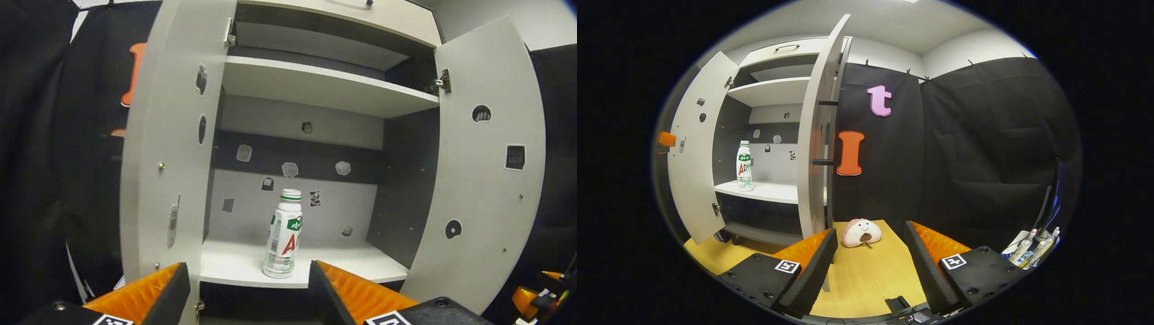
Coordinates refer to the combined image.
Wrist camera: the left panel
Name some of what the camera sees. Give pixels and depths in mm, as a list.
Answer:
- cabinet (332, 86): 476 mm
- bottle (283, 232): 415 mm

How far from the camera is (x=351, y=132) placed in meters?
0.692

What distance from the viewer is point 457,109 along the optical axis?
0.399m

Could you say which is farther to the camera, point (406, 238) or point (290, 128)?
point (290, 128)

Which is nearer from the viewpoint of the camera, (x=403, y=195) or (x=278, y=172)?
(x=403, y=195)

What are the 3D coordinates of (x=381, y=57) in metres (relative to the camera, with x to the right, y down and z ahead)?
(0.266, -0.320, 0.582)

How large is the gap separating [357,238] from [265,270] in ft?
1.254

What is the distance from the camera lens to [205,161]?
1.092 ft

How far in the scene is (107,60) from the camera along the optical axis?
621 mm

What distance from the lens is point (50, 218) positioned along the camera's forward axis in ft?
1.591

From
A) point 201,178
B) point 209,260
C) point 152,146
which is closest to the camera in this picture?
point 152,146

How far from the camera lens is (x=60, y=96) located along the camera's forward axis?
0.521 m

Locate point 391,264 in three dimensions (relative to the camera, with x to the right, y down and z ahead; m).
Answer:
(0.265, 0.286, 0.525)

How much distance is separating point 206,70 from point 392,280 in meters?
0.572

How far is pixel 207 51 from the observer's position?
0.246 metres

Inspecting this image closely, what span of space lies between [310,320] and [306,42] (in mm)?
797

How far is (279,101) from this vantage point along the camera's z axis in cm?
64.8

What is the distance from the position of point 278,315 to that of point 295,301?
84mm
